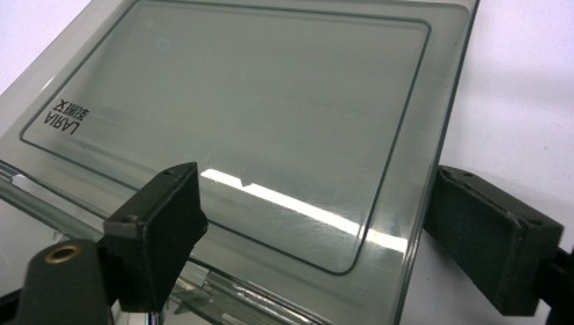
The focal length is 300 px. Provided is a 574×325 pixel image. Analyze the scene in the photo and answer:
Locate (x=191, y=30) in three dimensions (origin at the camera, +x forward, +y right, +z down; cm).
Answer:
(16.4, -5.3, -7.4)

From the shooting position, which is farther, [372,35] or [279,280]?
[372,35]

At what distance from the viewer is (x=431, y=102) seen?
0.115 metres

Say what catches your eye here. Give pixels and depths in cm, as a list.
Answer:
- lid (259, 110): 13.4 cm

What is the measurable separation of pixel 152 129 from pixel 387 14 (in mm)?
125

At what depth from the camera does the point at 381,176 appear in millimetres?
109

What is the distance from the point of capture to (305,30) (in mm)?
143

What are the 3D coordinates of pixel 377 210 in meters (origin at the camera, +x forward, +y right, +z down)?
(0.105, 0.032, 0.017)

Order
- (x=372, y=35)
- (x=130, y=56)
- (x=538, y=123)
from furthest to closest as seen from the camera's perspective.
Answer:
(x=130, y=56) > (x=372, y=35) > (x=538, y=123)

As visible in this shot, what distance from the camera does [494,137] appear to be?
0.104 meters

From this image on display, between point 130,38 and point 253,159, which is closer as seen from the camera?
point 253,159

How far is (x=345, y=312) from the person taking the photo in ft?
0.315

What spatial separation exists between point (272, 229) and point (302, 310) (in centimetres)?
3.0

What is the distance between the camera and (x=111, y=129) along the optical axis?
15.5 cm

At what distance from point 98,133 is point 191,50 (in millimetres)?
67

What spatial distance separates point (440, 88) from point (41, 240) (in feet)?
0.635

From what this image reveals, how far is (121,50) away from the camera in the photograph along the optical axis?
0.577ft

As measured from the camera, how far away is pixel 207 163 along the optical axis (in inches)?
4.99
